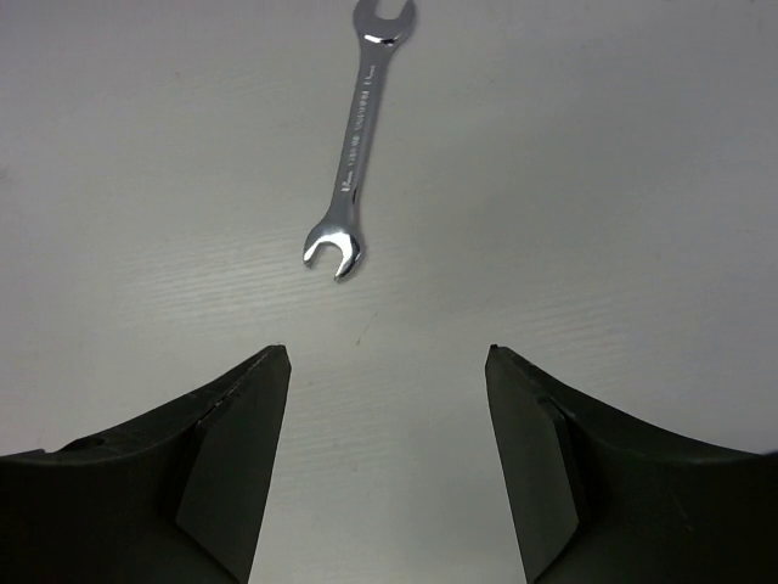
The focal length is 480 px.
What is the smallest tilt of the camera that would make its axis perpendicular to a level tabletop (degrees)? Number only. 11
